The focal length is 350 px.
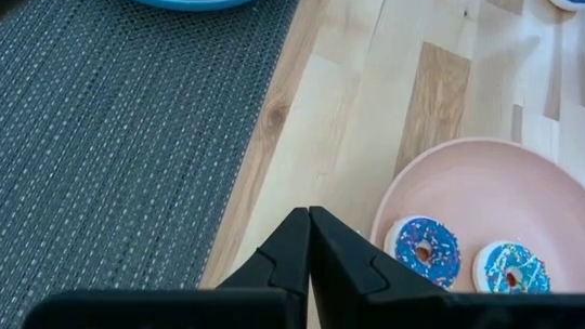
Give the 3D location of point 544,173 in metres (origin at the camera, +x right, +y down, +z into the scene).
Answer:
(0.184, 0.007, 0.262)

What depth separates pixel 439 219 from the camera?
0.249 metres

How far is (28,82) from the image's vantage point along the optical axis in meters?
0.223

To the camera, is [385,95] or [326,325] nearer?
[326,325]

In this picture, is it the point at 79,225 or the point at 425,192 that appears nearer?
the point at 79,225

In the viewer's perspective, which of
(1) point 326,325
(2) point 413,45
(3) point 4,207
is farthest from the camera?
(2) point 413,45

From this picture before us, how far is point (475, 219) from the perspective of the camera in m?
0.255

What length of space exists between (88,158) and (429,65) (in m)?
0.269

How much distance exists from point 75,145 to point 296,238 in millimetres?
197

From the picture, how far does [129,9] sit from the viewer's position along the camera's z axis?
255 mm

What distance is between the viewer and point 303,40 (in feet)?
0.915

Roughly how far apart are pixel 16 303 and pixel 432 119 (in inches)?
11.85

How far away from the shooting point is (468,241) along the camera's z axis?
248mm

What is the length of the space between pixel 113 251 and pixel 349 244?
17.6 centimetres

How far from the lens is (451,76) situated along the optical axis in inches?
11.76

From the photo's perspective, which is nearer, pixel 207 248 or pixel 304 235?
pixel 304 235

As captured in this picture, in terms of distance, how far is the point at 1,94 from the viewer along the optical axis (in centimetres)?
21.7

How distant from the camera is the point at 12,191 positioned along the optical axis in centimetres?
20.2

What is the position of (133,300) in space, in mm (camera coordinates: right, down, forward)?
(-16, 14, 34)

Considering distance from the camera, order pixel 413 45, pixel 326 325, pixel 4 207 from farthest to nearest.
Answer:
pixel 413 45, pixel 4 207, pixel 326 325

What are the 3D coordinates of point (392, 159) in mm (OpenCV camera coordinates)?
(74, -4, 262)

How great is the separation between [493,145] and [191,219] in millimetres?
217

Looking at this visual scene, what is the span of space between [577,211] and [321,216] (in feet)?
0.848
